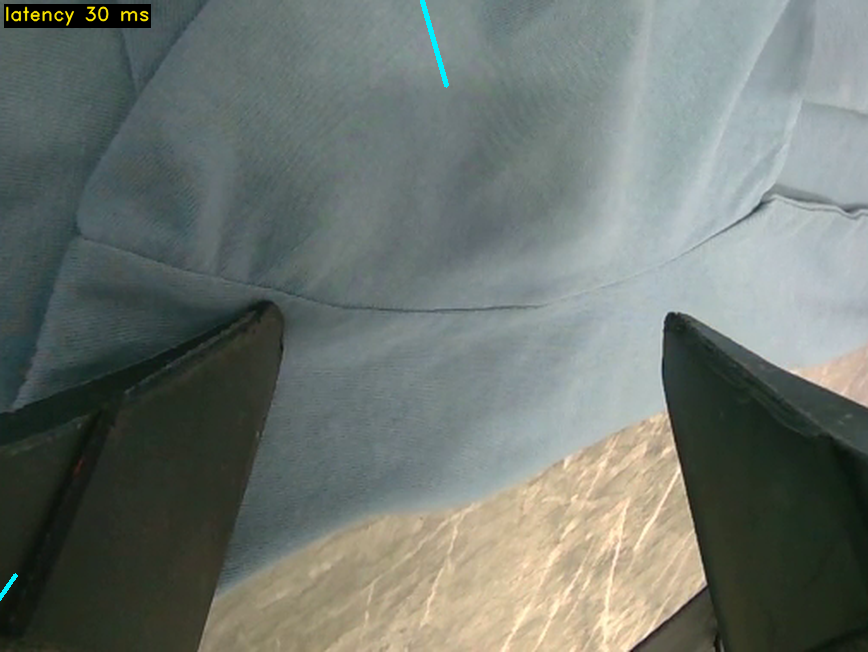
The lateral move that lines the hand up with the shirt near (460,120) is 0.003 metres left.
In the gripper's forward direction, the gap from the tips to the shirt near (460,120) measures 0.046 metres.
